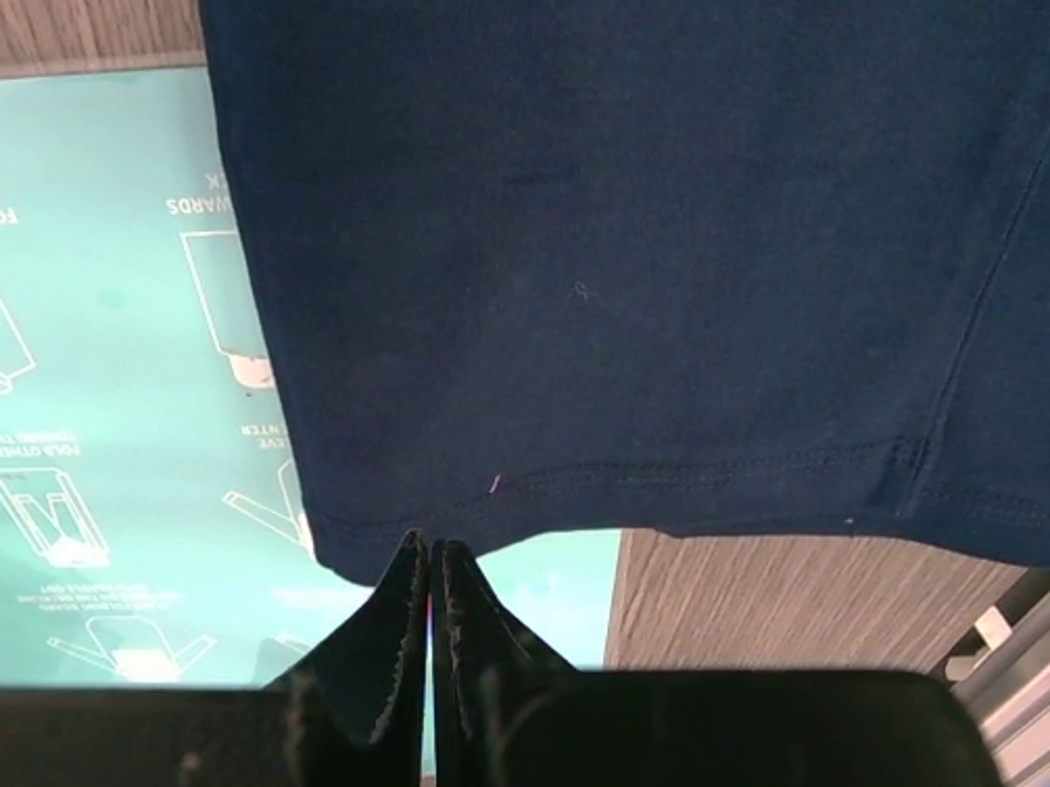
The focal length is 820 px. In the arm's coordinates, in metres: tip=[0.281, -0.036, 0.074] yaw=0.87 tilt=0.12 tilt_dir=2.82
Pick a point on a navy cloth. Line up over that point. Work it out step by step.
Navy cloth: at (689, 239)
Going straight down, the gripper lands at: (445, 375)
Gap right in the picture ≈ 0.049 m
Gap up in the picture ≈ 0.032 m
Picture right, in the arm's axes = (cos(yaw), sin(yaw)) = (cos(0.87), sin(0.87)) = (0.645, 0.764)
Picture up, in the arm's axes = (-sin(yaw), cos(yaw)) = (-0.764, 0.645)
Move = gap right × picture right + gap up × picture up = 0.049 × (0.645, 0.764) + 0.032 × (-0.764, 0.645) = (0.007, 0.058) m
Target = tip + move = (0.281, -0.036) + (0.007, 0.058) = (0.288, 0.022) m
Length of the move = √(0.007² + 0.058²) = 0.058 m
Lined up before moving (within 0.02 m)? 0.058 ≥ 0.02, so no
